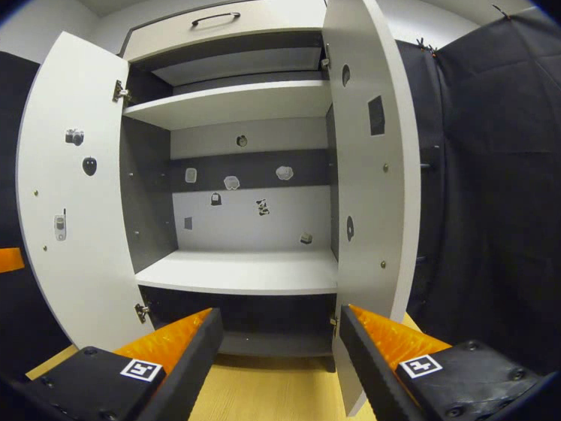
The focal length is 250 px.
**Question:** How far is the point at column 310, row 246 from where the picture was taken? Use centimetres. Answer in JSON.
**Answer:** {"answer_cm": 73.3}

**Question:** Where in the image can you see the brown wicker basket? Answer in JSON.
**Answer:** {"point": null}

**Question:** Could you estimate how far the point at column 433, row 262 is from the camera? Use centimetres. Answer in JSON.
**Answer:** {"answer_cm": 97.3}

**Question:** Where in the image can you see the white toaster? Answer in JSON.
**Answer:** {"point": null}

